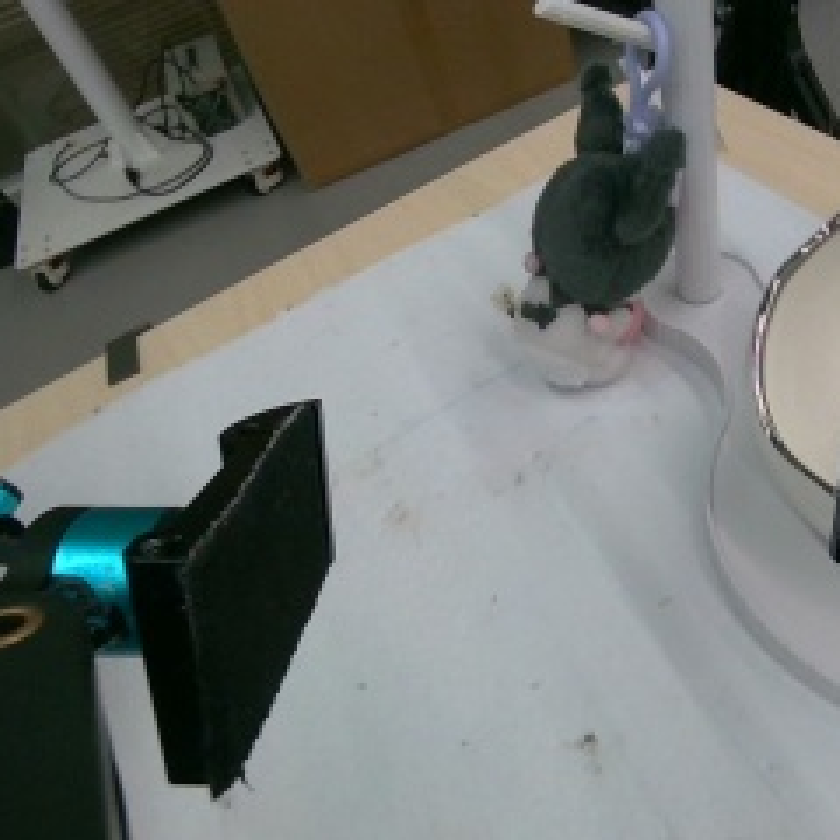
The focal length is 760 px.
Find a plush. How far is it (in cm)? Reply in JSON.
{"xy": [603, 208], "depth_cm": 28.7}
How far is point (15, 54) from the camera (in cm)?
204.9
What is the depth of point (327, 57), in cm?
159.9
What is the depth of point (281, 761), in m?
0.273
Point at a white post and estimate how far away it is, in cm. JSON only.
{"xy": [89, 64], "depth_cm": 175.7}
